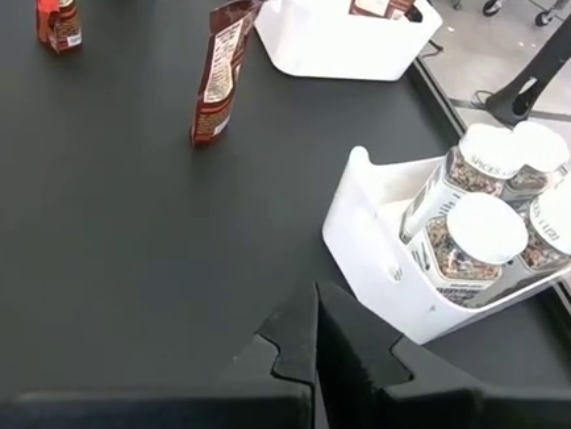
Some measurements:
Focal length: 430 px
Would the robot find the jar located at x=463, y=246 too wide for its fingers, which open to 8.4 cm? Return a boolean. false
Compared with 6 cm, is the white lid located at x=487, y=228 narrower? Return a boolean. true
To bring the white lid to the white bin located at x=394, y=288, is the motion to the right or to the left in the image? left
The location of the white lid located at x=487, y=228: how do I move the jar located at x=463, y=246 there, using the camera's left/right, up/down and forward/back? right 1.5 cm, up 1.1 cm and forward 0.2 cm
